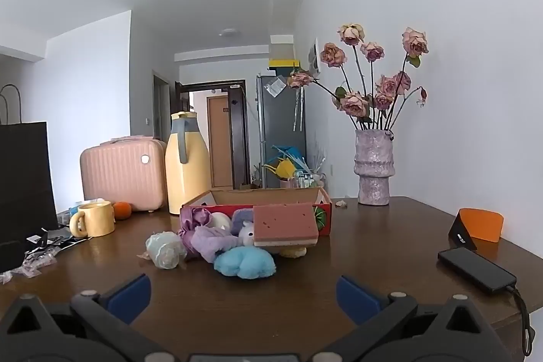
Prompt: Find the distance between the blue plush at pixel <249, 263> and the pink-brown sponge at pixel <279, 223>. In mm, please.
Response: 86 mm.

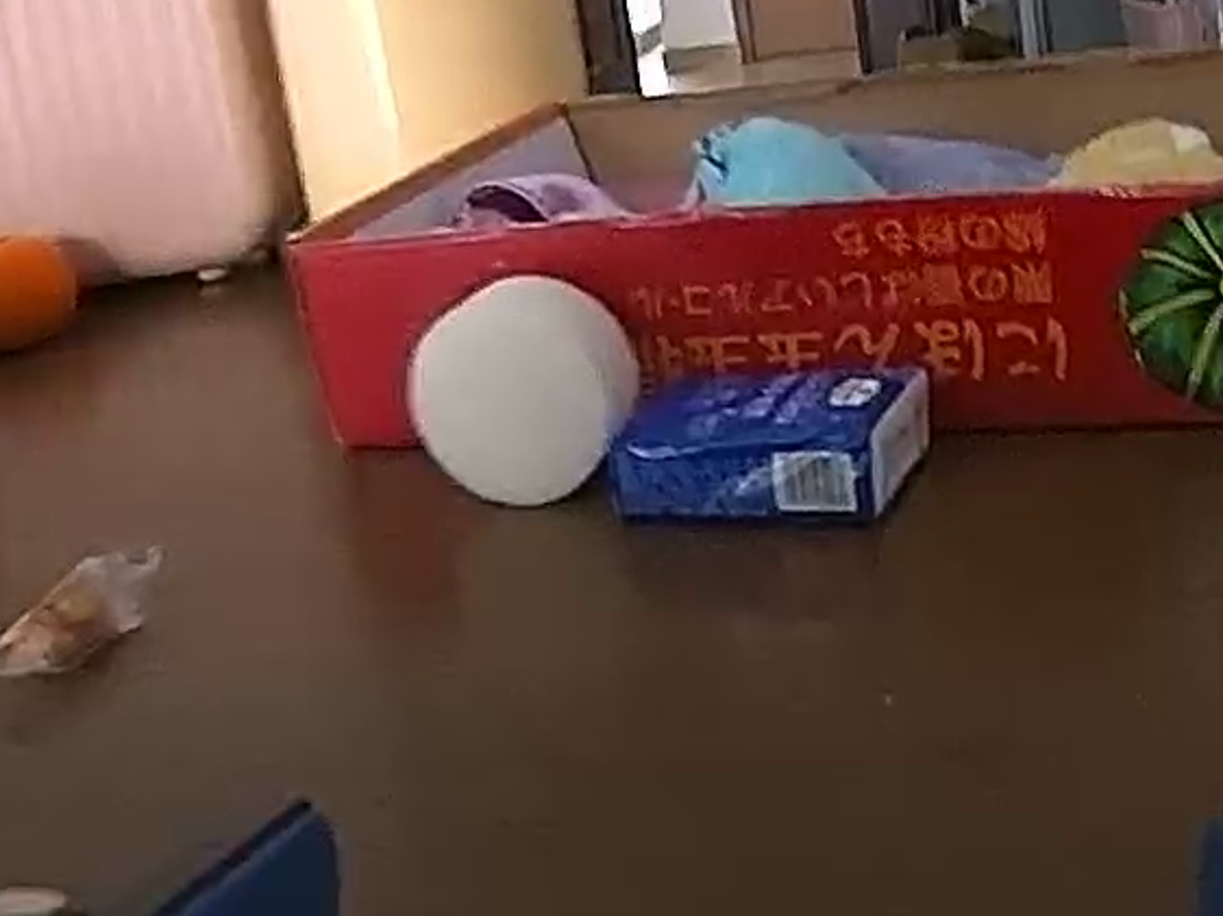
Prompt: Find the distance between the red cardboard box at pixel <1045, 310> and the white soft ball at pixel <525, 377>. In mm, please.
Response: 144 mm.

